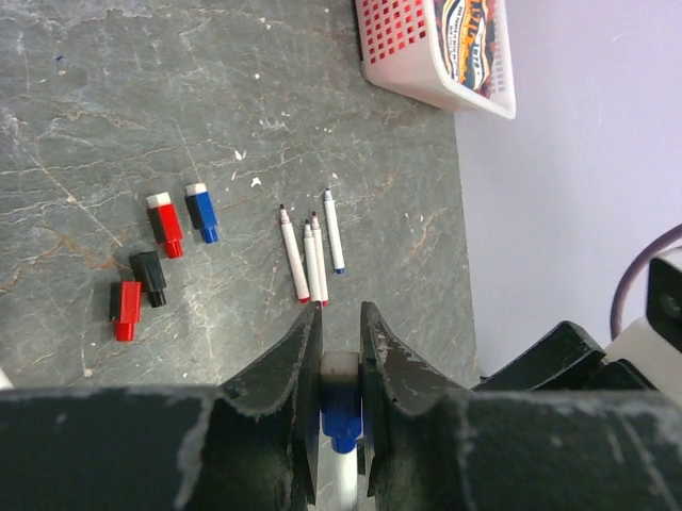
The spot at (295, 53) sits 0.387 meters from the camera.
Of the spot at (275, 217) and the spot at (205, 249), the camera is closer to the spot at (205, 249).
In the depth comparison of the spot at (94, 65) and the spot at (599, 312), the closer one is the spot at (94, 65).
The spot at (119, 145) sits 0.245 meters from the camera.
